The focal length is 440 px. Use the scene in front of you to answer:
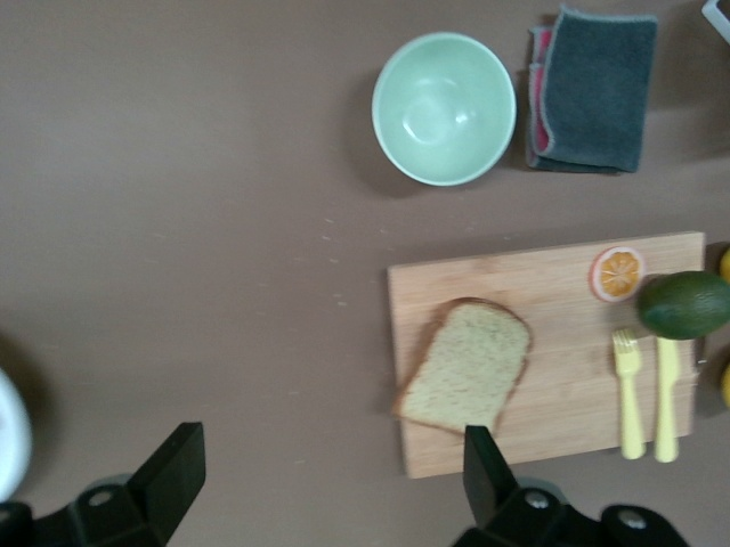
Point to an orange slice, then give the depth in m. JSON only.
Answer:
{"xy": [617, 274], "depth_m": 0.449}

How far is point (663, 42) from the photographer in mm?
422

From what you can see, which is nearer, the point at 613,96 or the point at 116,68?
the point at 116,68

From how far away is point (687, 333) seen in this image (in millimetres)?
423

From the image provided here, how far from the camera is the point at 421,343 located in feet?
1.47

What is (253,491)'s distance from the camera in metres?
0.48

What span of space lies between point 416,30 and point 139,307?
1.204 ft

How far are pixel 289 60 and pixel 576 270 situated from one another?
13.54 inches

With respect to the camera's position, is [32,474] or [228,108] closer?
[228,108]

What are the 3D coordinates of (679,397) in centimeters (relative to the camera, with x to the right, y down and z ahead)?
(35.1, 13.8, 49.3)

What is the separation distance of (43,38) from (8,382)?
0.31 metres

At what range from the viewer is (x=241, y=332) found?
439 millimetres

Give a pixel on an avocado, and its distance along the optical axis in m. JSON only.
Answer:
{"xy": [682, 304], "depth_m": 0.414}

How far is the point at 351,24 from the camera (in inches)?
15.36

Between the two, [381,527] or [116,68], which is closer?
[116,68]

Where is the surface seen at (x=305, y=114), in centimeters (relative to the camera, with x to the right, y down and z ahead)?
(-5.7, -14.7, 40.2)

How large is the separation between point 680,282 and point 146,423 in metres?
0.55

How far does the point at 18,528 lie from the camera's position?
0.10 meters

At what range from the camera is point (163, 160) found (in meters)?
0.40
